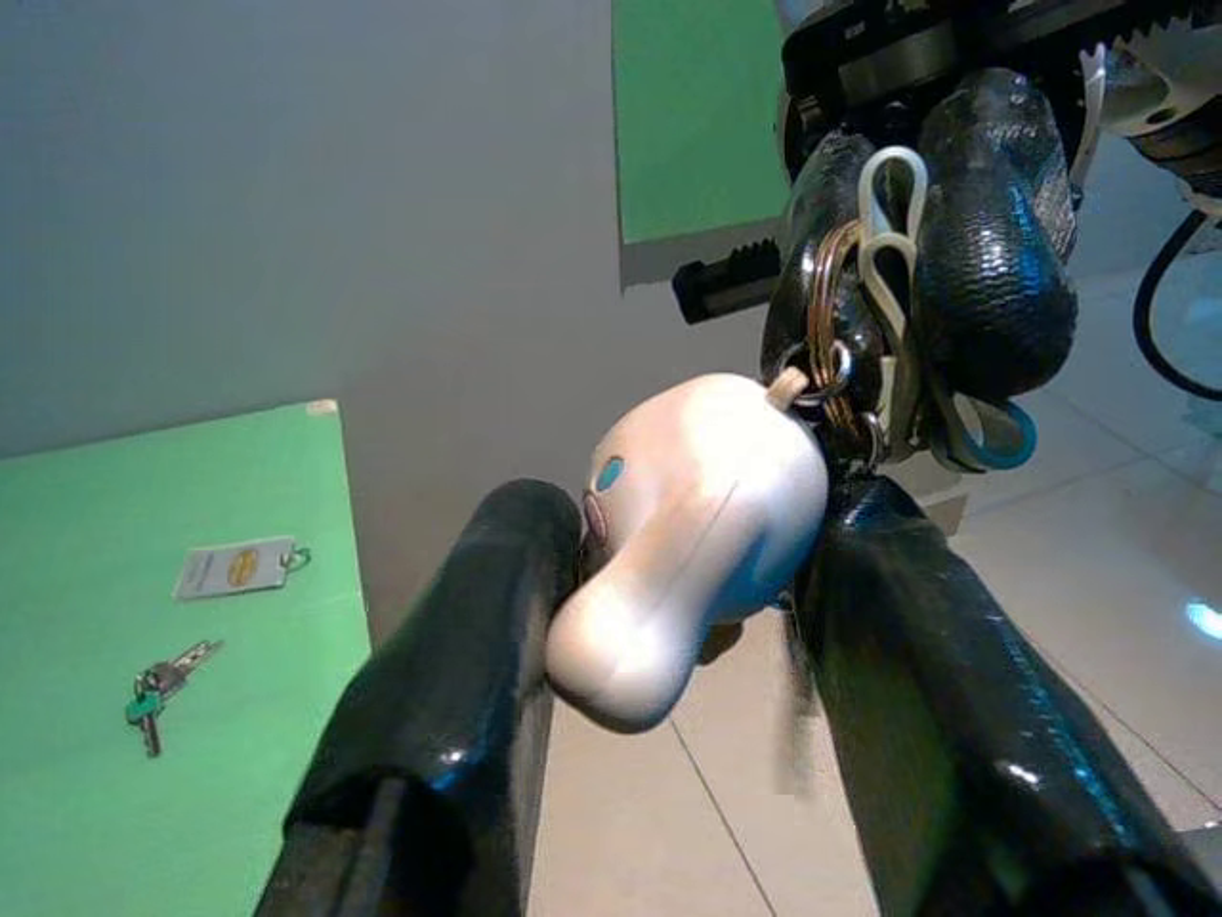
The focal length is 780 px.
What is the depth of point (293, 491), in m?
0.627
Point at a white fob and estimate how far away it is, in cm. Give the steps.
Pixel: (692, 537)
Edges: (548, 672), (785, 413)
Size in the image = √((785 − 548)² + (672 − 413)²) = 351 px
Actual size ≈ 3.7 cm
Depth = focal length × actual size ÷ size in the image = 780 × 3.7 ÷ 351 = 8.2 cm
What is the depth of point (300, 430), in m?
0.697
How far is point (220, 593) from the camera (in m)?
0.540
